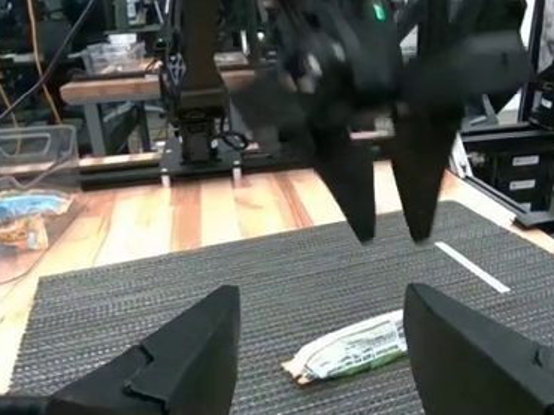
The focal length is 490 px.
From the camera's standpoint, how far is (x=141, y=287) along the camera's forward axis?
458 mm

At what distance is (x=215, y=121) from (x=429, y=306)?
2.193ft

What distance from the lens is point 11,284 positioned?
0.476m

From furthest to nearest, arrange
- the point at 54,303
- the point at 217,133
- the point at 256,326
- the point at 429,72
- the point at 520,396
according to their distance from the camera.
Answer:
the point at 217,133 → the point at 54,303 → the point at 256,326 → the point at 429,72 → the point at 520,396

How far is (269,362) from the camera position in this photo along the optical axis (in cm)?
34.9

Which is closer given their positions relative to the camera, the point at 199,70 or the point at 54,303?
the point at 54,303

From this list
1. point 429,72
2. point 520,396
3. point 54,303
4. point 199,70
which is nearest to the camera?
point 520,396

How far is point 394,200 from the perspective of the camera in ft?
2.056

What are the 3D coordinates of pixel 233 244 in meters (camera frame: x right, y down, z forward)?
(-0.048, 0.041, 0.534)

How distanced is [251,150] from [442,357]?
27.83 inches

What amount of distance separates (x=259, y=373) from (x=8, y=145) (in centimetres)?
55.0

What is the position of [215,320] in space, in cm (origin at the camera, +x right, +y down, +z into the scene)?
(-1.1, 2.0, 8.5)

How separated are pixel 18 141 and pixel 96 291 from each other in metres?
0.352

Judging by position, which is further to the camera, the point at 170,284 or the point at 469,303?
the point at 170,284

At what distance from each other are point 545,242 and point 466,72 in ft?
1.150

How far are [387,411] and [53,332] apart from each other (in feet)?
0.904

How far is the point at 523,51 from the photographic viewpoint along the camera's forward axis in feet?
0.776

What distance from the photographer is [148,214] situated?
0.628m

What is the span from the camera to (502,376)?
66 mm

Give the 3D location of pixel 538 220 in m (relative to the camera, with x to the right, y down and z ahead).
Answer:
(0.289, 0.014, 0.529)

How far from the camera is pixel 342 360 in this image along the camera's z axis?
0.327 m

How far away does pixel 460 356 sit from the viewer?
0.078 meters

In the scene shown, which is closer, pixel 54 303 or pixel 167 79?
pixel 54 303
